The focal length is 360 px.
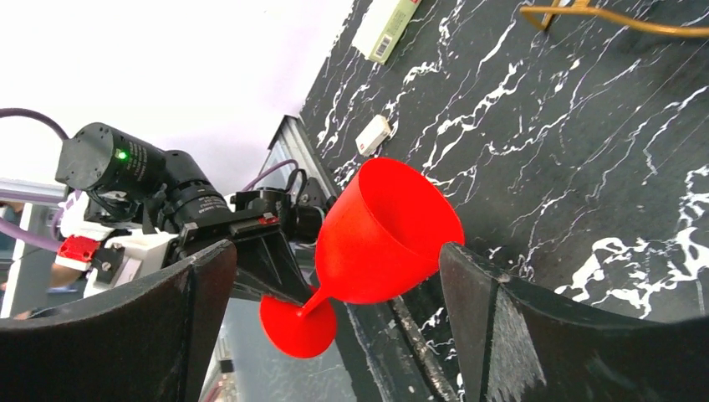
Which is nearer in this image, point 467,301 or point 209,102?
point 467,301

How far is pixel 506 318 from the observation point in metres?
0.086

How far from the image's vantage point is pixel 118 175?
28.7 centimetres

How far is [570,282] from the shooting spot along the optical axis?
298 millimetres

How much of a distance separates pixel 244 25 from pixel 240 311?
600 mm

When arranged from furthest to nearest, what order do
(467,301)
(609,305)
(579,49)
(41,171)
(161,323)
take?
(41,171) → (579,49) → (609,305) → (467,301) → (161,323)

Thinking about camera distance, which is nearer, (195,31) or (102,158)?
(102,158)

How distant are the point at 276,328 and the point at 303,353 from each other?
0.101 feet

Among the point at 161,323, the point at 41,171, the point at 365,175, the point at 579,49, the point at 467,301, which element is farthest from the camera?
the point at 41,171

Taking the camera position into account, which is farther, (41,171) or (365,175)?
(41,171)

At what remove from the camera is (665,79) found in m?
0.267

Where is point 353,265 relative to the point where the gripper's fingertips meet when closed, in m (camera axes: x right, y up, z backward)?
(0.007, -0.019, -0.070)

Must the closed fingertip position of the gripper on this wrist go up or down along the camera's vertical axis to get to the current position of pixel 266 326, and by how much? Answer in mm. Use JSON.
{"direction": "down", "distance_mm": 84}

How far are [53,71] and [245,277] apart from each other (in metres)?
0.540

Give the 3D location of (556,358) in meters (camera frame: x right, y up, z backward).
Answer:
(0.036, -0.028, -0.065)

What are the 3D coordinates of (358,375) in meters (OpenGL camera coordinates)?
(0.004, -0.228, -0.483)

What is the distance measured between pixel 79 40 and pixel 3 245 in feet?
9.875

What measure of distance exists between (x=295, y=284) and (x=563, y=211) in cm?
24.4

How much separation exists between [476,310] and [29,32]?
2.376 ft

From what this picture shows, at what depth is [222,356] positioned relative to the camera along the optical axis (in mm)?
878

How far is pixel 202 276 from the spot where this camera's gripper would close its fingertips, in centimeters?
5.4

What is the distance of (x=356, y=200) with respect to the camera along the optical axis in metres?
0.209

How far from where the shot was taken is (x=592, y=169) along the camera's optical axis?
0.297 m

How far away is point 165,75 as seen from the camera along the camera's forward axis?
2.079 feet

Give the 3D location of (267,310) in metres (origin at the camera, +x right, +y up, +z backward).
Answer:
(-0.076, -0.091, -0.312)

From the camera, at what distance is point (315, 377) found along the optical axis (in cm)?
56.0

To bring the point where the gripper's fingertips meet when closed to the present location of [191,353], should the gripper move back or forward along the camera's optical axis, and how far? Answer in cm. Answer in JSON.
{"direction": "back", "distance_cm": 4.3}
